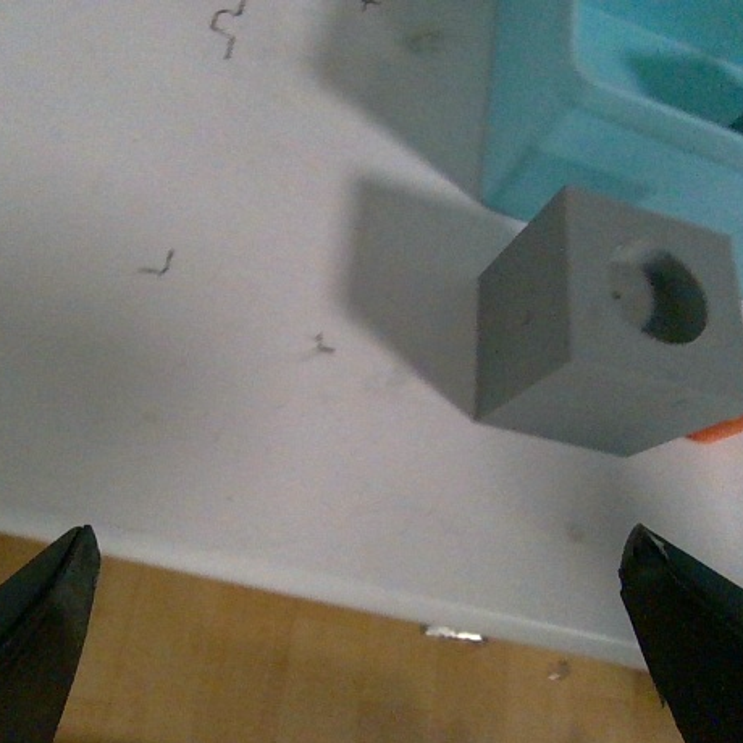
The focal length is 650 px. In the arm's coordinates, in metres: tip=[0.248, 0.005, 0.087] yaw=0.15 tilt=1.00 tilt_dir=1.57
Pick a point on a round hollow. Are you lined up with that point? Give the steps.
Round hollow: at (671, 301)
Spot straight below the gripper: (134, 693)
Offset right in the picture ≈ 0.193 m
Offset up in the picture ≈ 0.146 m
Picture right, in the arm's axes = (cos(yaw), sin(yaw)) = (cos(0.15), sin(0.15)) = (0.989, 0.149)
Picture up, in the arm's axes = (-sin(yaw), cos(yaw)) = (-0.149, 0.989)
Move = offset right × picture right + offset up × picture up = 0.193 × (0.989, 0.149) + 0.146 × (-0.149, 0.989) = (0.169, 0.173) m
New position = tip + move = (0.248, 0.005) + (0.169, 0.173) = (0.417, 0.178) m
Distance to move = √(0.169² + 0.173²) = 0.242 m
Lined up (within 0.02 m)? 0.242 ≥ 0.02, so no
